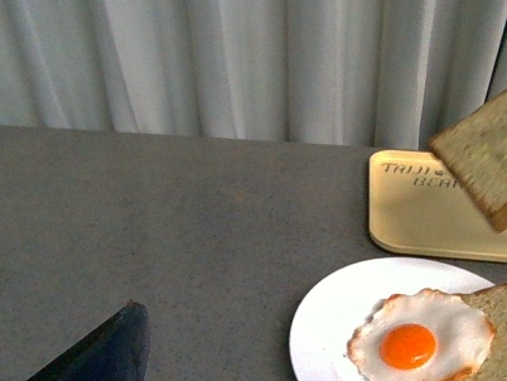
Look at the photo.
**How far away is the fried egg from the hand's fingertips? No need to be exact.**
0.30 metres.

